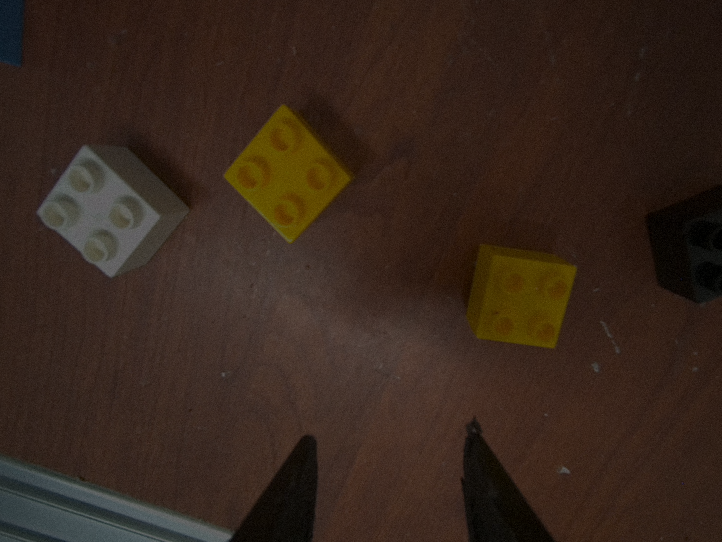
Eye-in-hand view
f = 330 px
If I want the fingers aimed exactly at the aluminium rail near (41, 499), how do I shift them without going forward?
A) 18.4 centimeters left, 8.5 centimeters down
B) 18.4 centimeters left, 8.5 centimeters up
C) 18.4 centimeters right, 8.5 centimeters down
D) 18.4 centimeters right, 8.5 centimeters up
A) 18.4 centimeters left, 8.5 centimeters down
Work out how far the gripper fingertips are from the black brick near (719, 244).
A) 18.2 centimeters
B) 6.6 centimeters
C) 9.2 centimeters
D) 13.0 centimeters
D) 13.0 centimeters
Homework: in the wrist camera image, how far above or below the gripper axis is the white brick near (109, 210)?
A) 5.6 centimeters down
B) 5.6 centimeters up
B) 5.6 centimeters up
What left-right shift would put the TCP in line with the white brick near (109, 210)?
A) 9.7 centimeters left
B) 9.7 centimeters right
A) 9.7 centimeters left
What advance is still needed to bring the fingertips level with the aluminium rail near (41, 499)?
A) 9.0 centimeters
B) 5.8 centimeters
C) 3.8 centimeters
C) 3.8 centimeters
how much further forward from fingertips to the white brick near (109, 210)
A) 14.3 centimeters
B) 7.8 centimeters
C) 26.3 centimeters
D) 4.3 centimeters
D) 4.3 centimeters
